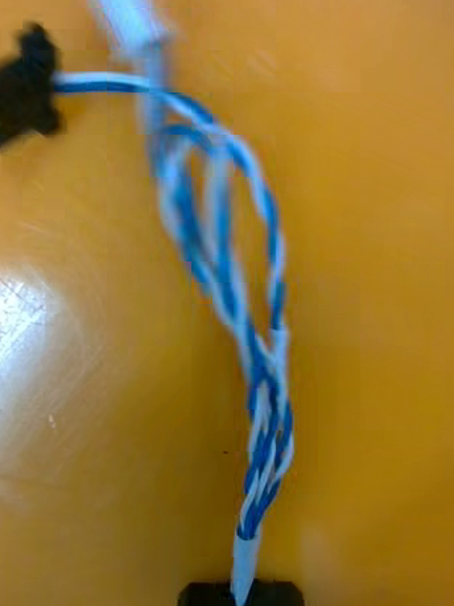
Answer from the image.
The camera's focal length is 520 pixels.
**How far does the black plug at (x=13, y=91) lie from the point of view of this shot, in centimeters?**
It's 6.8 cm away.

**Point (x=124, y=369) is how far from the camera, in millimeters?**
83 mm from the camera.

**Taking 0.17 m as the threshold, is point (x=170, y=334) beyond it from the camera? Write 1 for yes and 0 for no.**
0

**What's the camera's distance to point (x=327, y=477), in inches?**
Roughly 3.4 in.

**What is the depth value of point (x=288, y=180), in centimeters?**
Around 7.5 cm.

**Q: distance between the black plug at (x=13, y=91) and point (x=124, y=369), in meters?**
About 0.041 m.

